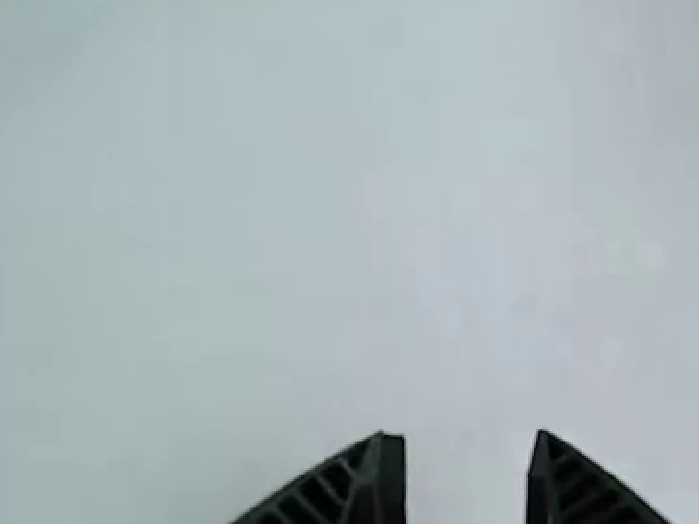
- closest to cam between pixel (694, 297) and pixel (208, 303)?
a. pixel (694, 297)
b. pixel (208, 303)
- a
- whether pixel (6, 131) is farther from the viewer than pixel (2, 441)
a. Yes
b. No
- a
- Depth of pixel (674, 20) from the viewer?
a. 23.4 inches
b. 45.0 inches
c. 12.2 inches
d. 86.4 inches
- c
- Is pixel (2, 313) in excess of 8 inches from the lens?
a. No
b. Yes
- b
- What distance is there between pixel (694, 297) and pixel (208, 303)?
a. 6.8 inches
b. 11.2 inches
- a
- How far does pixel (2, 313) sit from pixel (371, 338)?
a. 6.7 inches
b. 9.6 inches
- a
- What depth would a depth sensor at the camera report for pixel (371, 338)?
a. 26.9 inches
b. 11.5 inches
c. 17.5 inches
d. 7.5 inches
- b
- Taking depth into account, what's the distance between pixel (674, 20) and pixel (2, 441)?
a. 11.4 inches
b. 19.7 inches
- a
